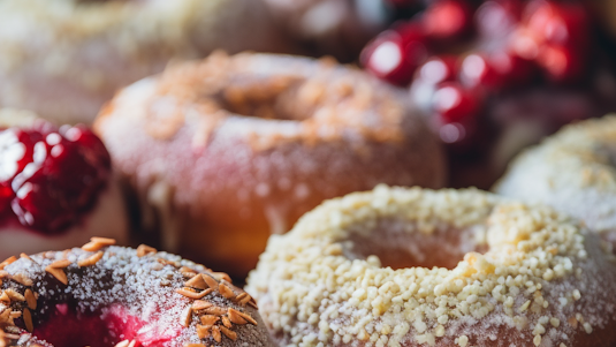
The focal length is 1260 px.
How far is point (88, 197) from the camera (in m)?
0.301
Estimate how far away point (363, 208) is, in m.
0.299
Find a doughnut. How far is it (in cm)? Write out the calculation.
Position in the image: (257, 146)
Opposite edges: (115, 164), (426, 129)
Size in pixels = √((426 − 115)² + (164 − 129)²) = 313 px
Real size ≈ 8.1 cm
Distance = focal length × real size ÷ size in pixels = 1260 × 8.1 ÷ 313 = 32.6 cm
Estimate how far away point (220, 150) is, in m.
0.318
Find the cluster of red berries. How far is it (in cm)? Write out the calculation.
Position in the image: (481, 54)
Opposite edges: (375, 75), (592, 29)
Size in pixels = √((592 − 375)² + (75 − 29)²) = 222 px
Real size ≈ 6.8 cm
Distance = focal length × real size ÷ size in pixels = 1260 × 6.8 ÷ 222 = 38.6 cm
